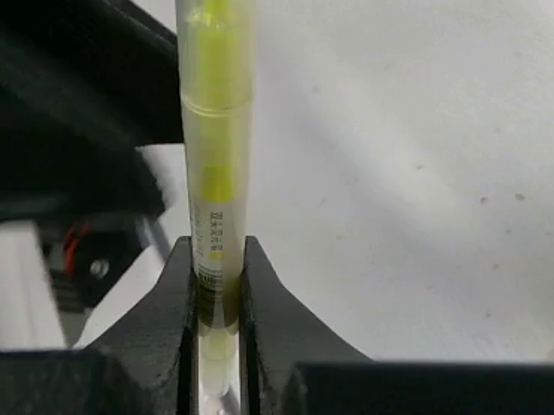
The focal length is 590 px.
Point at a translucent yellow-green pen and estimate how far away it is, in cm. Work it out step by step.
Location: (221, 79)
Opposite edges: (182, 105), (251, 105)
Size in pixels = 251 - 182 = 69 px
True size: about 1.0 cm
Distance = focal length * true size / size in pixels = 590 * 1.0 / 69 = 8.6 cm
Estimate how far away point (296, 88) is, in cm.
35.9
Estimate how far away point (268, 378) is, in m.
0.072
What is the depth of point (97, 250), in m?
0.444
